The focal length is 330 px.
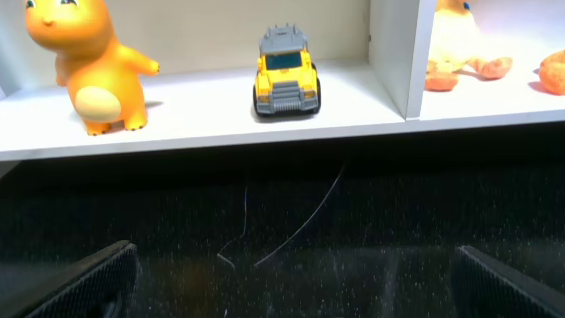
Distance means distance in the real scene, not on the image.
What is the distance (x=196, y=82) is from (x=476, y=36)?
0.33m

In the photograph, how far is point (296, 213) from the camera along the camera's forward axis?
34.3cm

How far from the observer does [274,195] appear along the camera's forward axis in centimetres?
37.1

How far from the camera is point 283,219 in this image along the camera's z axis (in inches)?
13.26

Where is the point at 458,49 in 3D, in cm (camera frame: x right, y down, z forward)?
(18.5, -11.5, 34.7)

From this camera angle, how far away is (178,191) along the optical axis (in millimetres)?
395

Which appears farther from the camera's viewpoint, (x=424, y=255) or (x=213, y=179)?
(x=213, y=179)

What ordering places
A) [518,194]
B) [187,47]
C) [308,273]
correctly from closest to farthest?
[308,273]
[518,194]
[187,47]

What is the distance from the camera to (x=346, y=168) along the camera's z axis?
40.3 cm

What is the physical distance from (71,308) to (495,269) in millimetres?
101

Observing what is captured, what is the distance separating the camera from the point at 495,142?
1.375 ft

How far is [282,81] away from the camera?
0.29 meters

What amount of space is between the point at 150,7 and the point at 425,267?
43.6 cm

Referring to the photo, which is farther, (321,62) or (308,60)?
(321,62)

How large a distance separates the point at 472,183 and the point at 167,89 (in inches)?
15.03

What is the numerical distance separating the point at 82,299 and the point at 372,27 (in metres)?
0.41

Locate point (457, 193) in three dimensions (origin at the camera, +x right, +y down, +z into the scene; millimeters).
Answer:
(186, 37, 347)

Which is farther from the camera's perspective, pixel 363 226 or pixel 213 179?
pixel 213 179

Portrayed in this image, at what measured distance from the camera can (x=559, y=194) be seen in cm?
33.2

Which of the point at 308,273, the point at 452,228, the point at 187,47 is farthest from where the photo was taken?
the point at 187,47

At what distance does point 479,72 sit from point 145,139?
0.35 meters

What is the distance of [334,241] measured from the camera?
305mm

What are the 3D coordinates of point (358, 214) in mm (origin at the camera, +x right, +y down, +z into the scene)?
(78, 57, 333)
